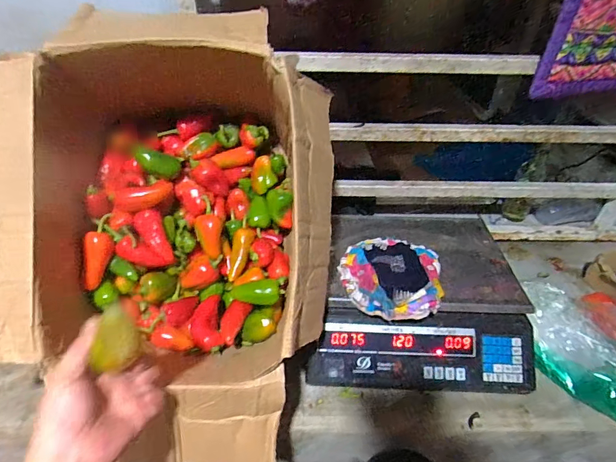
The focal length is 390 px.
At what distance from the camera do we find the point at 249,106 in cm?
59.5

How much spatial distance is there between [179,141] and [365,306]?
1.270ft

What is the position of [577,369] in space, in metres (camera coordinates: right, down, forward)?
(0.414, 0.212, 0.621)

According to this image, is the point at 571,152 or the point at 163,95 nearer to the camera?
the point at 163,95

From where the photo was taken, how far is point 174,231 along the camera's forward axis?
22.57 inches

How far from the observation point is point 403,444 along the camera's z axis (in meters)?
0.557

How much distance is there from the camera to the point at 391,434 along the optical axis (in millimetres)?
562

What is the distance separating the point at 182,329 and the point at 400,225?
1.464ft

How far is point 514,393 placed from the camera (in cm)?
59.1

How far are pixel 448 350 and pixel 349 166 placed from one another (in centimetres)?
54.2

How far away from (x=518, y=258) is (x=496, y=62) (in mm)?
415

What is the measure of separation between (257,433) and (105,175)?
0.410 metres

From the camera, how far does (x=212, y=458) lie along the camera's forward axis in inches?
17.17

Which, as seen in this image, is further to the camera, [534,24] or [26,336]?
[534,24]

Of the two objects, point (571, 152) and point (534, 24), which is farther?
point (571, 152)

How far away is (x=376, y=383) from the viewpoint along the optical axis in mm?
580

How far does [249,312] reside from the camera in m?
0.541

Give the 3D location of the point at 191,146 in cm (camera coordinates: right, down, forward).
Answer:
(-18.2, -13.2, 59.5)

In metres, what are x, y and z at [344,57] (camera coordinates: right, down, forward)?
(0.060, -0.285, 0.642)

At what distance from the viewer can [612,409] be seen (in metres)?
0.596

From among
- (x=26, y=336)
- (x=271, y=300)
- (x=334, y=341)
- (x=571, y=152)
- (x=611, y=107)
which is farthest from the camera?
(x=571, y=152)

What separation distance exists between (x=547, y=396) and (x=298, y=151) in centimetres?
53.0

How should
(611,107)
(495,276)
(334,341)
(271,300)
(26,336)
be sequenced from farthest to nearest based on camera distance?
(611,107), (495,276), (334,341), (271,300), (26,336)
